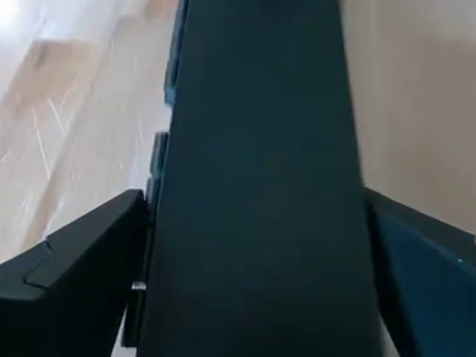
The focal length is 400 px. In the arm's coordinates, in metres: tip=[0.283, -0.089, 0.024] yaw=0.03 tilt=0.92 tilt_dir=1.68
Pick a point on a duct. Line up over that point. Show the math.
Duct: pixel (259, 100)
Going straight down, the gripper lands at: (243, 208)
Error right in the picture ≈ 0.007 m
Error up in the picture ≈ 0.023 m
Picture right, in the arm's axes = (cos(yaw), sin(yaw)) = (cos(0.03), sin(0.03)) = (1.000, 0.030)
Picture up, in the arm's axes = (-sin(yaw), cos(yaw)) = (-0.030, 1.000)
Move = error right × picture right + error up × picture up = 0.007 × (1.000, 0.030) + 0.023 × (-0.030, 1.000) = (0.006, 0.023) m
Goal = tip + move = (0.283, -0.089) + (0.006, 0.023) = (0.289, -0.066) m
Length of the move = √(0.006² + 0.023²) = 0.024 m
Lined up already (within 0.02 m)? 0.024 ≥ 0.02, so no
